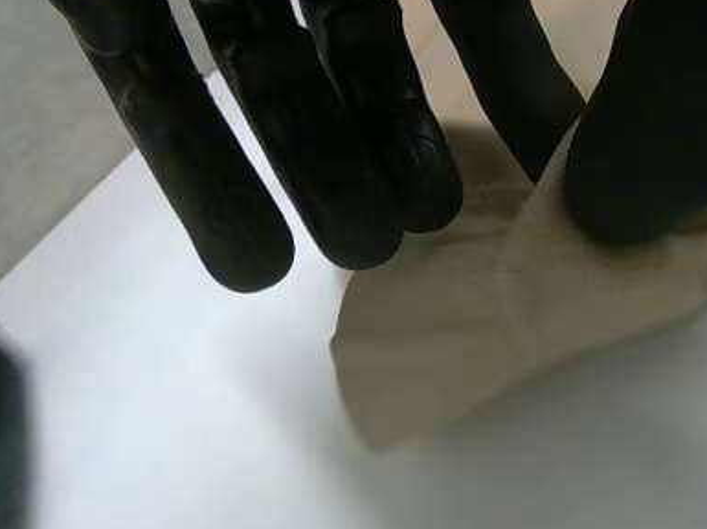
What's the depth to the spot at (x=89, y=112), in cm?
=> 55.6 cm
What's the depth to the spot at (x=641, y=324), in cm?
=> 14.1 cm
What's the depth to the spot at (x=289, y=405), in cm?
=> 20.1 cm
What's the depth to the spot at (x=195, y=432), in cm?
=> 22.2 cm
